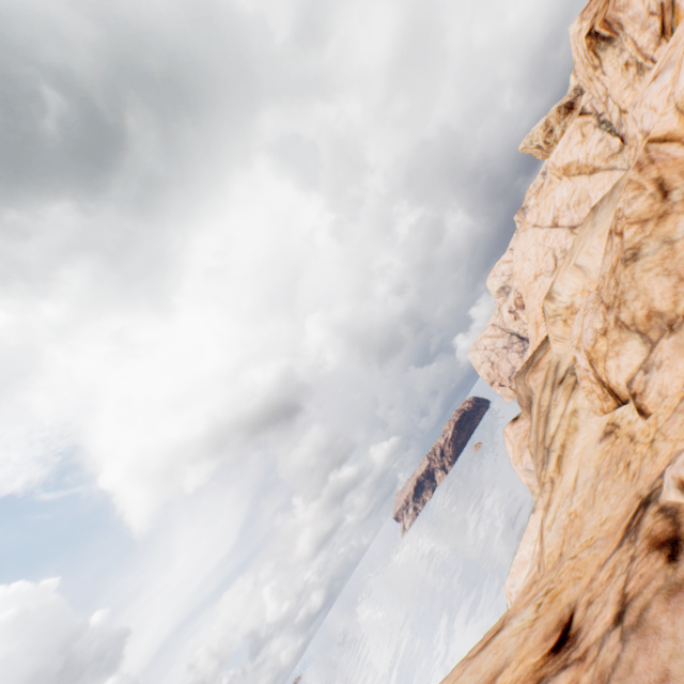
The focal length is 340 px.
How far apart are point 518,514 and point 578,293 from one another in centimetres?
8038

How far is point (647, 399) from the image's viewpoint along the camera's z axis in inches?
269

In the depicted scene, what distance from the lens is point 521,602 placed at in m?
7.04

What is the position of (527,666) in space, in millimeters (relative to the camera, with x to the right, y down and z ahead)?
(2489, 4353, 4590)

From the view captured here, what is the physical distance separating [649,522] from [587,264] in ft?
25.7

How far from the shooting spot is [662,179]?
7219mm

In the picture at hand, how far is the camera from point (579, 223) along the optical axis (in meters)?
20.6

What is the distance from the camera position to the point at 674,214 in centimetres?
700

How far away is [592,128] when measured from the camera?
1789 cm

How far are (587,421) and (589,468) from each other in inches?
89.4

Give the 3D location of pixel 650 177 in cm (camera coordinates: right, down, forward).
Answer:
(665, -354, 738)

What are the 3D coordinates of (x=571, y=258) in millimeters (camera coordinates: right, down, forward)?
(7358, -2693, 10977)

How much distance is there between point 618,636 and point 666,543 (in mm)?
1193

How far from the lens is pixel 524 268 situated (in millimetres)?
25453

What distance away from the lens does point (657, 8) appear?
9.23m

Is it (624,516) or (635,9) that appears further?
(635,9)

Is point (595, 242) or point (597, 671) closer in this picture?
point (597, 671)

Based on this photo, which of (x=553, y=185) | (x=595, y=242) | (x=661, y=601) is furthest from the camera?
(x=553, y=185)

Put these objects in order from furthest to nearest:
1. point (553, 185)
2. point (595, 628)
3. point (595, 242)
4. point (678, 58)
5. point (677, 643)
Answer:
point (553, 185)
point (595, 242)
point (678, 58)
point (595, 628)
point (677, 643)

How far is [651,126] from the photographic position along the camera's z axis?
8.01 metres

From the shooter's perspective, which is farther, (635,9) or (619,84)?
(619,84)

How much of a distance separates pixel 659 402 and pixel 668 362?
2.66 feet

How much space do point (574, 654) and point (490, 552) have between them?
3512 inches
